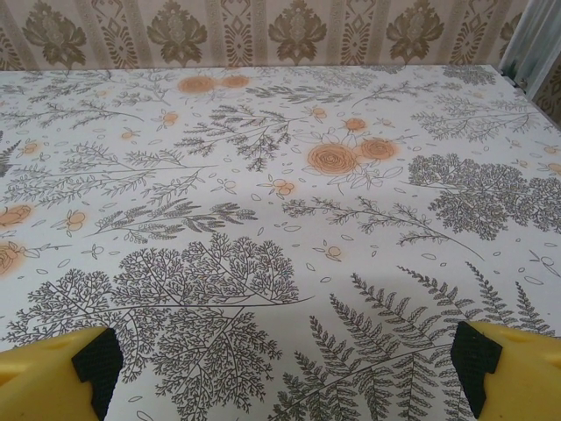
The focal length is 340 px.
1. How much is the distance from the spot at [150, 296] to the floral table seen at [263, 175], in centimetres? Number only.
11.9
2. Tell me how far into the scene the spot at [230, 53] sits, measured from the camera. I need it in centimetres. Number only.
41.8
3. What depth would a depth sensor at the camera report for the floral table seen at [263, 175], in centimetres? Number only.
26.4
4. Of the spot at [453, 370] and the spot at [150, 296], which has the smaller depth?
spot at [453, 370]
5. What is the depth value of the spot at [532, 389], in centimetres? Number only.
6.6
